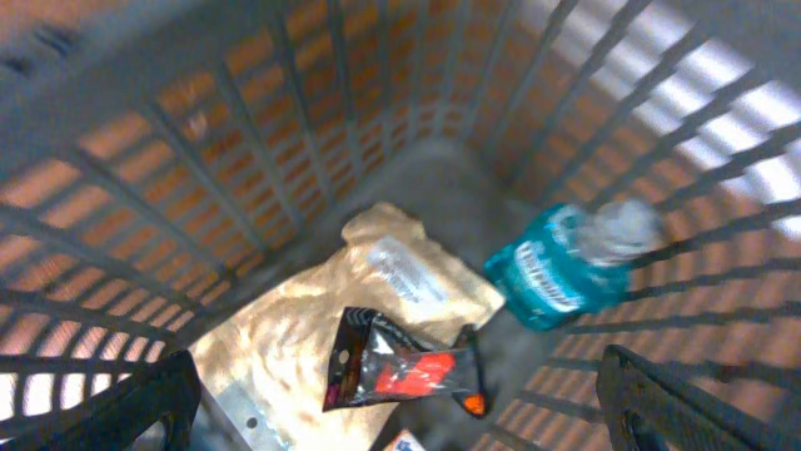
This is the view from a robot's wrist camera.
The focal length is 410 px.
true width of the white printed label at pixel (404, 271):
36 millimeters
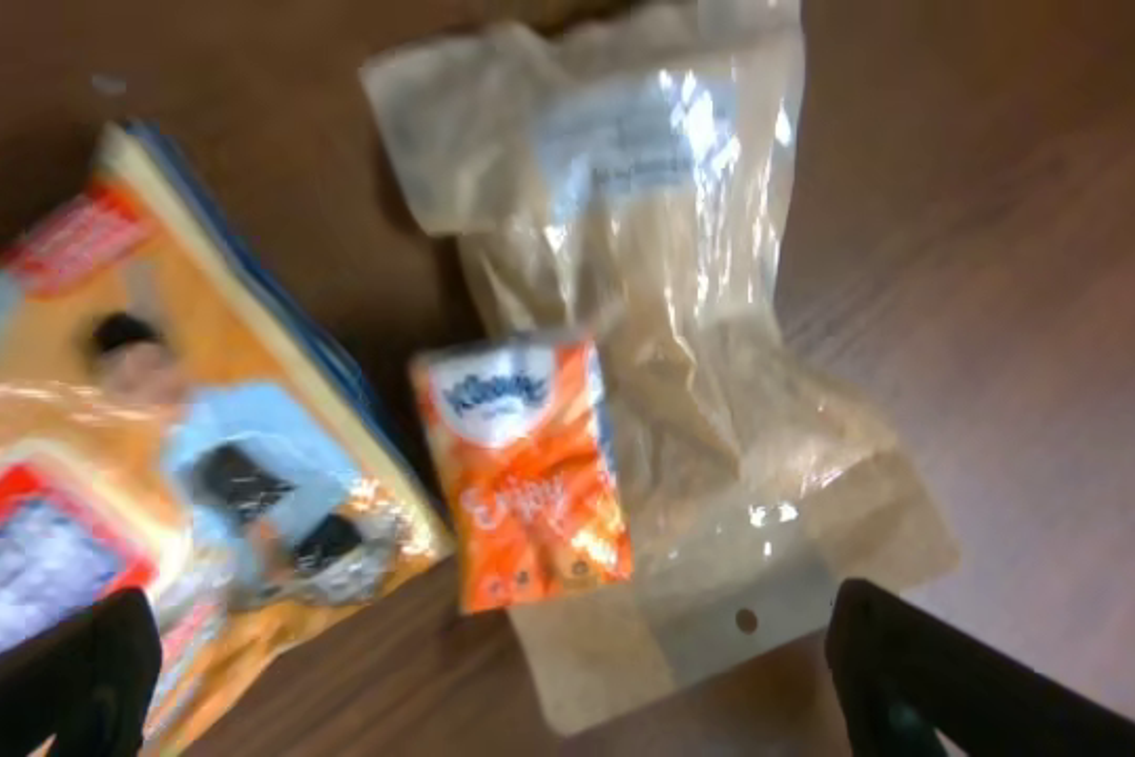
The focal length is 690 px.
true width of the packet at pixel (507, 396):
49 millimeters
